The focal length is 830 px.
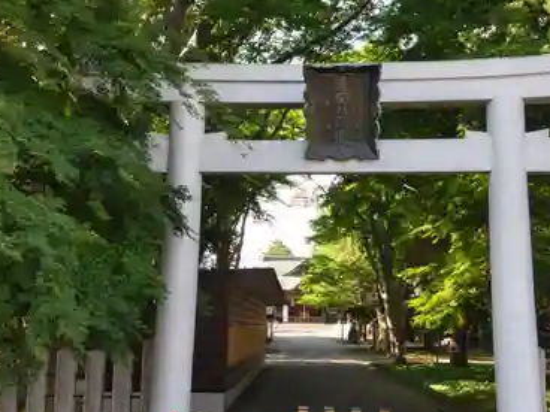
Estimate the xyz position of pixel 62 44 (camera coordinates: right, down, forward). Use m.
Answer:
(-2.07, -1.58, 8.24)

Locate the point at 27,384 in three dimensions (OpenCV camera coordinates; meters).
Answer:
(-2.86, 2.07, 9.65)

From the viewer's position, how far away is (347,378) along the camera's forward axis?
79.6 feet

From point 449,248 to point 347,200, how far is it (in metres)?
3.01

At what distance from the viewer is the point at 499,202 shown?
30.9 ft

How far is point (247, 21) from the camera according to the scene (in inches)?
519

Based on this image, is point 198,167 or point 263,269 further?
point 263,269

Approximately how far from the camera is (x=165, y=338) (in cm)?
960

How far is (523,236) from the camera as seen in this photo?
9.30 m

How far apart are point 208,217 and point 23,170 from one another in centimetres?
739

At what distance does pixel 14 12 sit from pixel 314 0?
734cm

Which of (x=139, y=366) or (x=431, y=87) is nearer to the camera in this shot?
(x=431, y=87)

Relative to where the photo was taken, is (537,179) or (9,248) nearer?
(9,248)

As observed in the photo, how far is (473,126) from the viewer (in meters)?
12.3

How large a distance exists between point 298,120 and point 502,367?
1211cm

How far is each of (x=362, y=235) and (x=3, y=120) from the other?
23.5 meters

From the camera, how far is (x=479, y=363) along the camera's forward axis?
32397mm

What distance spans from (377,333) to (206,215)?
30.4m

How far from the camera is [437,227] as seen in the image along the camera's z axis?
1379 centimetres

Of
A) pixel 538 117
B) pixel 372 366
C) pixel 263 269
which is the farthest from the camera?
pixel 372 366

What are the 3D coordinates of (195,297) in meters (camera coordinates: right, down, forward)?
(-0.94, 1.09, 9.84)

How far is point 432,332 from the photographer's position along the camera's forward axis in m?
39.6

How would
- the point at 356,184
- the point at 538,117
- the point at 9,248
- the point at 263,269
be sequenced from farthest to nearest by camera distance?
the point at 263,269
the point at 356,184
the point at 538,117
the point at 9,248
